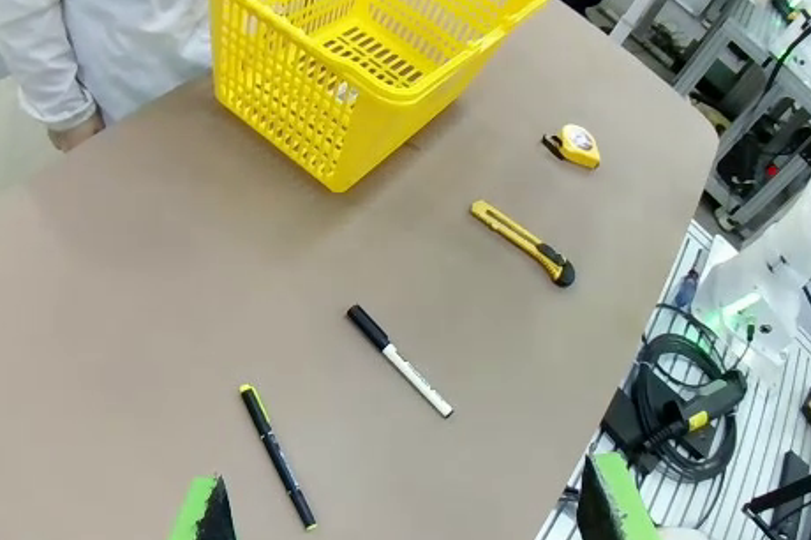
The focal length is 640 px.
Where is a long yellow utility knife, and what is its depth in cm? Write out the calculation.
Position in the image: (491, 216)
Edge pixels: (477, 201), (572, 280)
Size in pixels = sqrt((572 - 477)^2 + (280 - 201)^2) = 124 px
True size ≈ 14.4 cm
Depth = focal length * true size / size in pixels = 640 * 14.4 / 124 = 74.3 cm
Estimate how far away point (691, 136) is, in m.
0.988
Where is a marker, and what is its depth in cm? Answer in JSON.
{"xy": [362, 320], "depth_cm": 60.3}
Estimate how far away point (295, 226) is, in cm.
64.2
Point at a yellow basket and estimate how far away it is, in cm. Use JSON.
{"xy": [357, 13], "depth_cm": 82.7}
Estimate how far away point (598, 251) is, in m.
0.766
